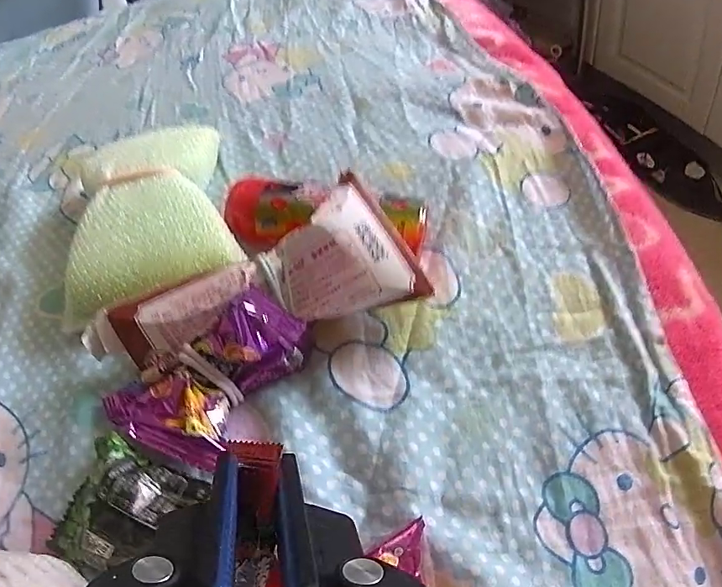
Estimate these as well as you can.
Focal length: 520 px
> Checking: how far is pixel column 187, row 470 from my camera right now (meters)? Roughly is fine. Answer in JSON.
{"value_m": 0.16}
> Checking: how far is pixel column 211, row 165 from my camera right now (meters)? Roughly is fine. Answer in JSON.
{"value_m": 0.27}
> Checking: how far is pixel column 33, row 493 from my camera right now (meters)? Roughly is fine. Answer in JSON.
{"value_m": 0.16}
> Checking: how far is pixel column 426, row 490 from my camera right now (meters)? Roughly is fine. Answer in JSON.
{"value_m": 0.17}
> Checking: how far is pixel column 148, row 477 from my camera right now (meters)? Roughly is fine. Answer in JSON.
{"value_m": 0.15}
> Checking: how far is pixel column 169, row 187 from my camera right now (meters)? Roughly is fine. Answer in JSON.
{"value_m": 0.23}
